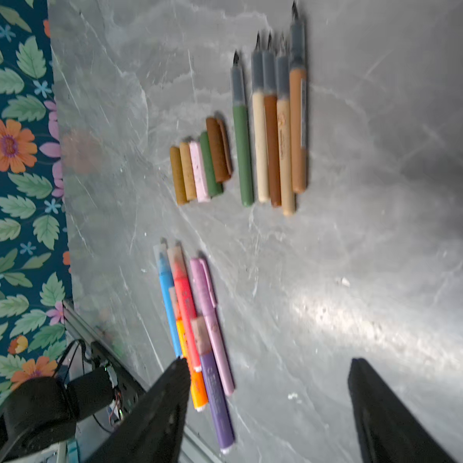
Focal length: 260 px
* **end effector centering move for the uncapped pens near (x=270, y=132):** 0 inches right and 2 inches up
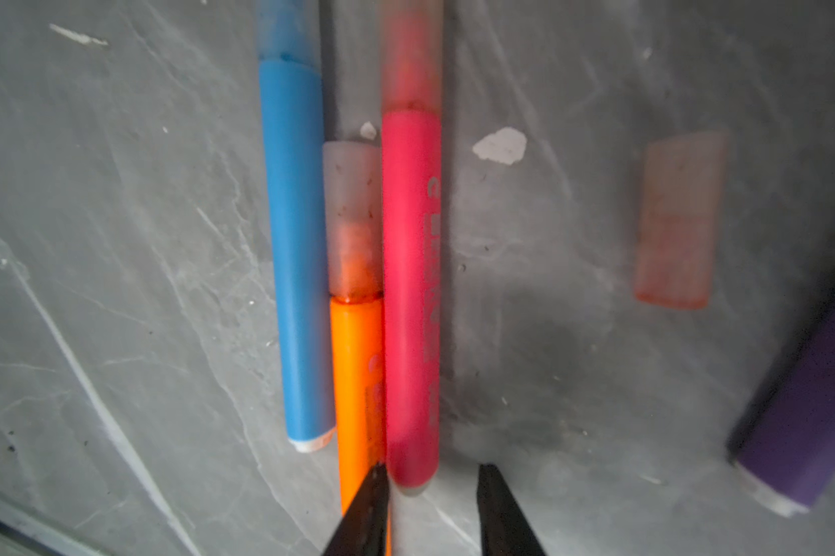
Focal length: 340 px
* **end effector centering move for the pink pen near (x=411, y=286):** 0 inches left and 2 inches up
